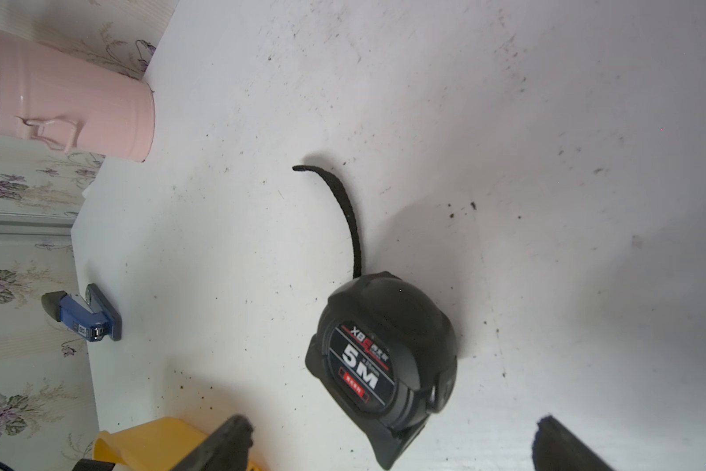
### How far does the black tape measure located at (381, 354) sit from the gripper fingertips in centimeters?
About 3.5 cm straight-line.

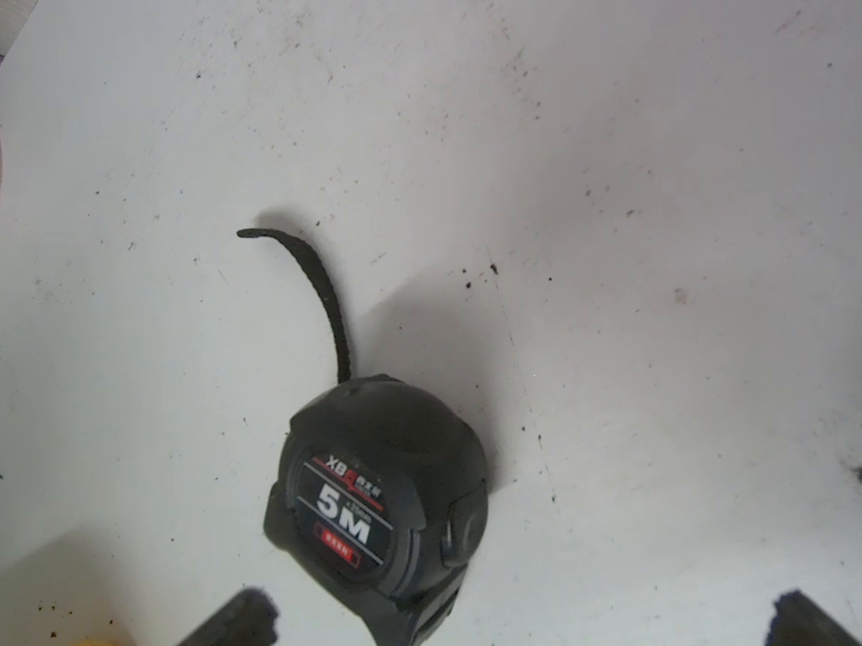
### How far does the black tape measure located at (376, 500) sit from the gripper fingertips in centimeters?
About 6.7 cm straight-line.

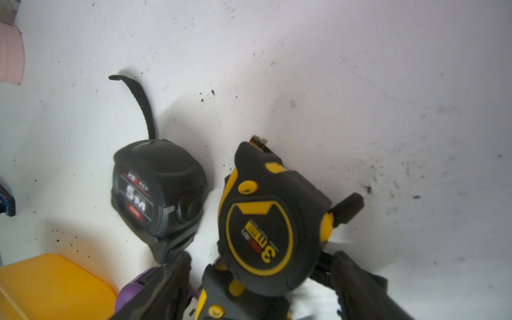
### How far does the black tape measure located at (159, 187) sit from the gripper fingertips in centimeters?
About 7.1 cm straight-line.

